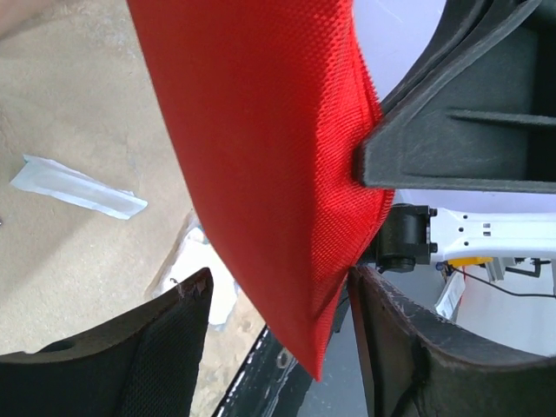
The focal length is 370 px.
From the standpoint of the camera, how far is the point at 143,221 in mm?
344

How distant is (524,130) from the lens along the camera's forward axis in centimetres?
12.6

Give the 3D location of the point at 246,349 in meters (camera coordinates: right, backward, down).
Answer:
(-0.035, -0.418, 0.158)

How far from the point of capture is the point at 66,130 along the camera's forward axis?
0.995 feet

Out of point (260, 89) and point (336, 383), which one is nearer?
point (260, 89)

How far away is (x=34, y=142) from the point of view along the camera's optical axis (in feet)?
0.939

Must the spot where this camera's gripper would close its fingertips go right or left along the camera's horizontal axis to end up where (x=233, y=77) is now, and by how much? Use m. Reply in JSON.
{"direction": "left", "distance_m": 0.017}

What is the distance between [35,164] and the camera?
0.269 m

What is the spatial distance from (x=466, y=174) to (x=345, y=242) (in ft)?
0.149

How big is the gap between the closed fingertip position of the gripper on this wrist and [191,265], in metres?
0.236

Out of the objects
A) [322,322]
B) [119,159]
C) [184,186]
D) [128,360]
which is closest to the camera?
[128,360]

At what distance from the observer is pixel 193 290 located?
0.123 metres

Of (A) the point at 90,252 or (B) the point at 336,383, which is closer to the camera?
(A) the point at 90,252

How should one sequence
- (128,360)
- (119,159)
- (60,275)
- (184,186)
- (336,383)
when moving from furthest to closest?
(336,383), (184,186), (119,159), (60,275), (128,360)

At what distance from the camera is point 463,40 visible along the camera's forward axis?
0.121 m

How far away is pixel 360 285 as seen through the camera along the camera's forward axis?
5.08 inches

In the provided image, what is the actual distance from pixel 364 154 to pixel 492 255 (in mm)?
417

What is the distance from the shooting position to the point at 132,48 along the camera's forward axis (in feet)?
1.163

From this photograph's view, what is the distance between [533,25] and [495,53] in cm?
1.9

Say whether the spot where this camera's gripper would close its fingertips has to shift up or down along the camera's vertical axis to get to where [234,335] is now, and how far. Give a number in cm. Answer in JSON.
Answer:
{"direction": "down", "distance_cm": 11.2}

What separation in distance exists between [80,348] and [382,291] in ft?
0.267

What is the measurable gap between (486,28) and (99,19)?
32.9 centimetres

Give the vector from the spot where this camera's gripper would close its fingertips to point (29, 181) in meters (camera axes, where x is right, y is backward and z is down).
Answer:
(-0.177, -0.124, -0.045)

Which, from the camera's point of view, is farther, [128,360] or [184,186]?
[184,186]

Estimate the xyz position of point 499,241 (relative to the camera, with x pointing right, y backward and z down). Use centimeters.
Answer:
(26.7, -42.7, 4.0)

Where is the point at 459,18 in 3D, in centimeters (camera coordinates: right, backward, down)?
(6.4, -12.8, -6.8)
